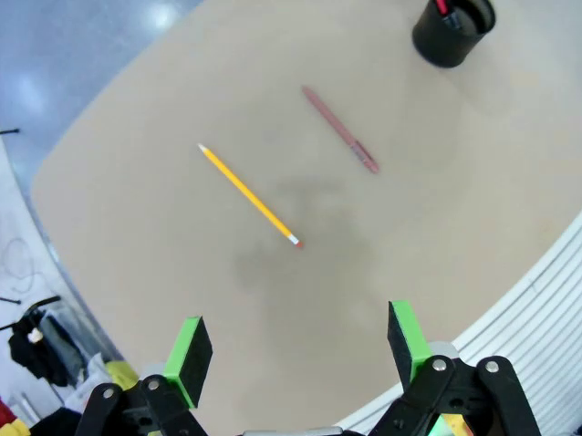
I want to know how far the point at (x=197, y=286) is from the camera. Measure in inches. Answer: 17
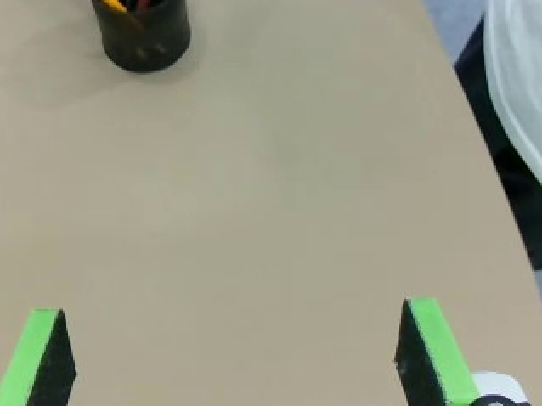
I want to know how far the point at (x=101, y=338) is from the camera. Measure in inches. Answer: 18
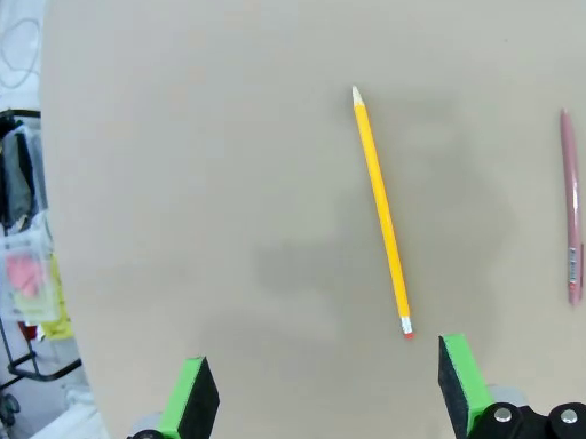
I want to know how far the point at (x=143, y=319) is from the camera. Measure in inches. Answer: 14
